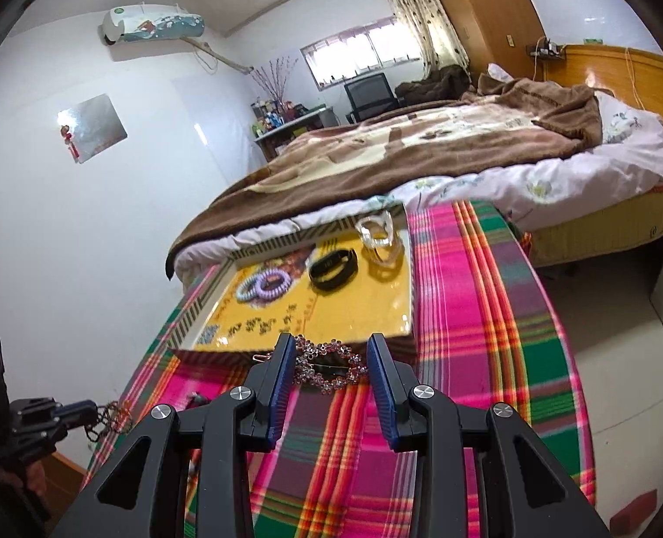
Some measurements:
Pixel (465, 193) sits 0.49 meters from the camera.
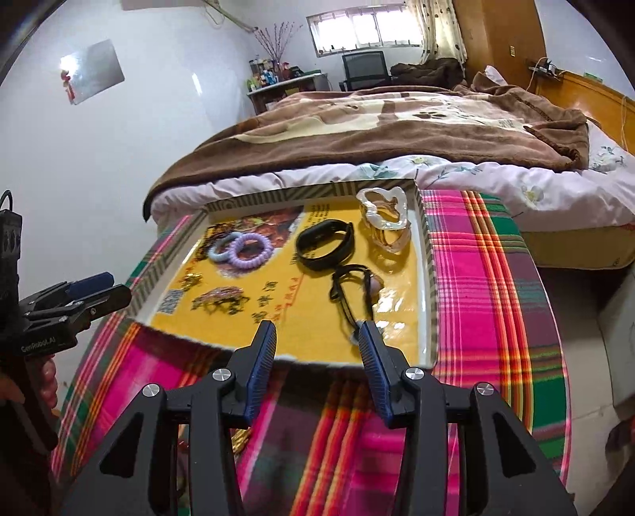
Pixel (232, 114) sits 1.84 meters from the camera.
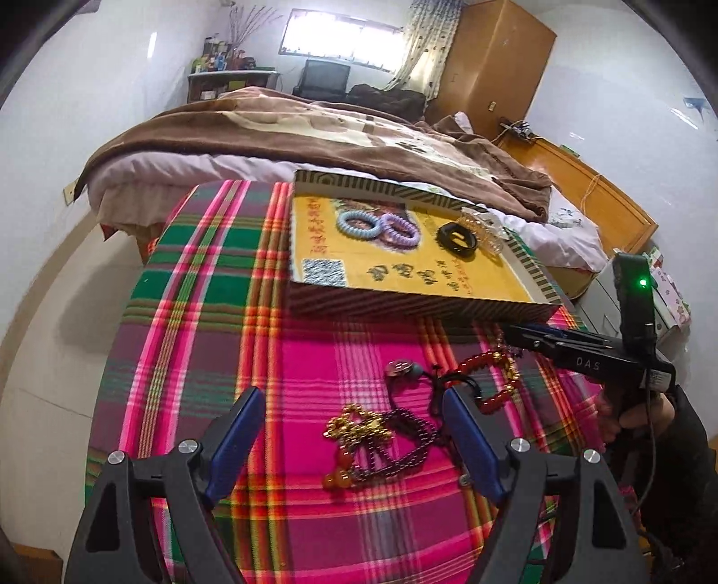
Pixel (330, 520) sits 0.12 meters from the camera.
